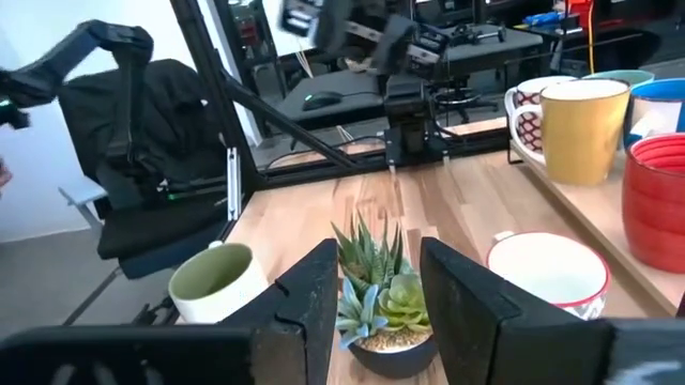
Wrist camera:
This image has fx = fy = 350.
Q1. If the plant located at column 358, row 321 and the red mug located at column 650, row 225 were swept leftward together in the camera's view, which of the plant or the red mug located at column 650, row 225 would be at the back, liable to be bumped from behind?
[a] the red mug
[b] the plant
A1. a

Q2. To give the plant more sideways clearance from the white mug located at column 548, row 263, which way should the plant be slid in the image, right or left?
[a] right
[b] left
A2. b

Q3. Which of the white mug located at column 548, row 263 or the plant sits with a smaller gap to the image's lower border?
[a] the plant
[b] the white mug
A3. a

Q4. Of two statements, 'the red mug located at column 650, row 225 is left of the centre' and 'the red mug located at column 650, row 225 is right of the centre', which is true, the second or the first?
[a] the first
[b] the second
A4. b

